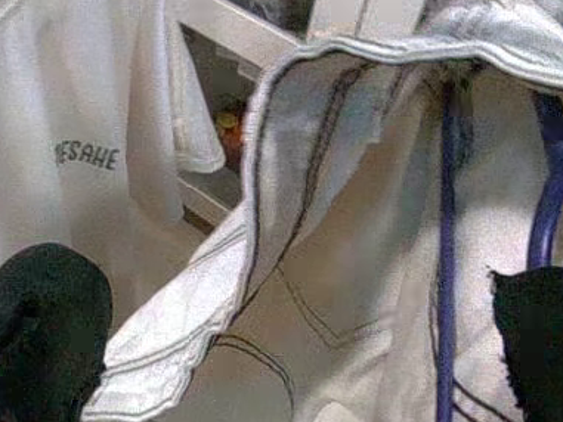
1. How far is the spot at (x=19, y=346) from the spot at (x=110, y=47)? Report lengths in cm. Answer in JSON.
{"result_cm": 35.5}
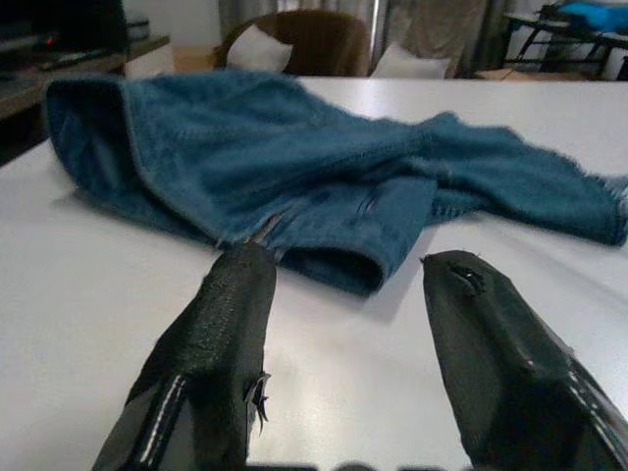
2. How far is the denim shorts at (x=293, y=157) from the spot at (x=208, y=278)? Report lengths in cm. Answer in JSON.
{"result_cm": 24.1}
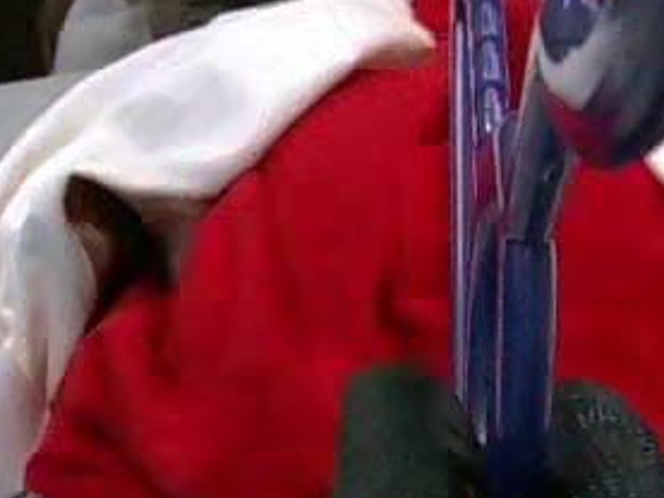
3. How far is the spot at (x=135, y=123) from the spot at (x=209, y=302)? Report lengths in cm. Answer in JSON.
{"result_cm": 9.8}
